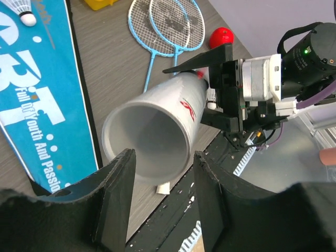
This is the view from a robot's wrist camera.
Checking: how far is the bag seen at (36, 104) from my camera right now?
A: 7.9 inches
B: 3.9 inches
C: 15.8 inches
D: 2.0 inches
C
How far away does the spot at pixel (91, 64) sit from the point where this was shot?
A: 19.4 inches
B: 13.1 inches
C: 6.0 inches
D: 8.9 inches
A
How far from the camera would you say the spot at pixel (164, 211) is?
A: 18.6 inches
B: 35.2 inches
A
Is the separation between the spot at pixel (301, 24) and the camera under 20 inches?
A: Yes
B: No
B
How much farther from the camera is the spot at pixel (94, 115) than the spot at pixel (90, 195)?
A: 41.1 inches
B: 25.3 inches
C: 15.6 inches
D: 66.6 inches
C
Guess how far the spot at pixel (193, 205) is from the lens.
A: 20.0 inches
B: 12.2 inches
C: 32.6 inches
A
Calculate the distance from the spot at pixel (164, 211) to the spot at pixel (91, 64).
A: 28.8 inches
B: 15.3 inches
B
